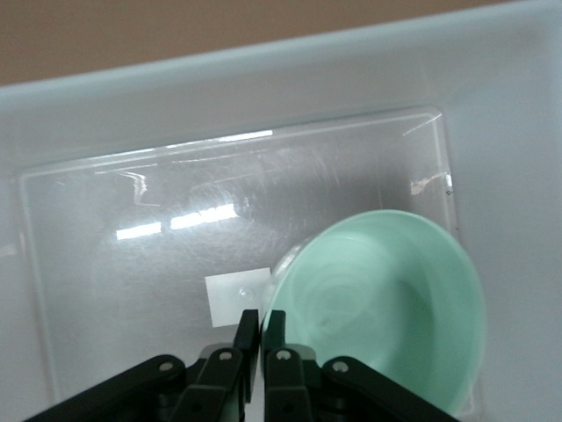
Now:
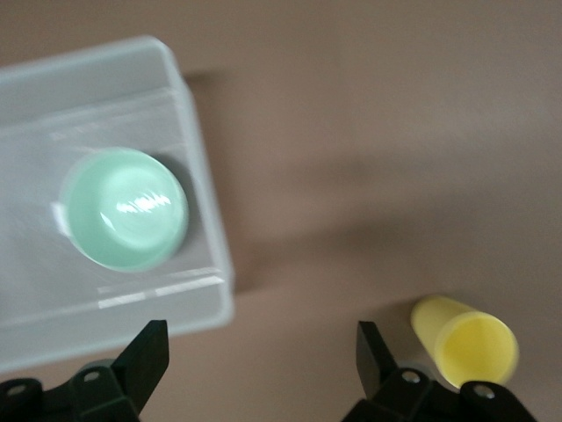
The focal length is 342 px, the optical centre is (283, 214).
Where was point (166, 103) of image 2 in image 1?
[407, 131]
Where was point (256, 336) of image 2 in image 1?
out of view
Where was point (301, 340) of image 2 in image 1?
out of view
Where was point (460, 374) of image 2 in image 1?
out of view
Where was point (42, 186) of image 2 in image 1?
[195, 249]
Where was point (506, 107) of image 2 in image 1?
out of view
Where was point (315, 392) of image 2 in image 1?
out of view
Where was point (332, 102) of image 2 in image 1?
out of view
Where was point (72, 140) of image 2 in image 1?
[251, 179]
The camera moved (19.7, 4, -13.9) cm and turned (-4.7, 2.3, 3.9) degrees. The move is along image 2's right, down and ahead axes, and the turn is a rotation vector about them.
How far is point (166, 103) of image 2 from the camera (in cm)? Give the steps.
Same point in image 1: (407, 131)
Lens distortion: small
Corrected for the turn = (407, 131) rotated by (4.7, -2.3, -3.9) degrees = (388, 94)
Parallax in x = 388 - 166 = 222 px
Pixels from centre = 388 - 283 = 105 px
Depth = (focal length * move right - pixels from centre * move ahead) / parallax = (342 * 19.7 - 105 * (-13.9)) / 222 = (6737.4 - (-1459.5)) / 222 = 8196.9 / 222 = 36.9 cm
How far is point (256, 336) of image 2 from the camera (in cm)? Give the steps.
Same point in image 1: out of view, so can't triangulate
Depth ~ 39.4 cm
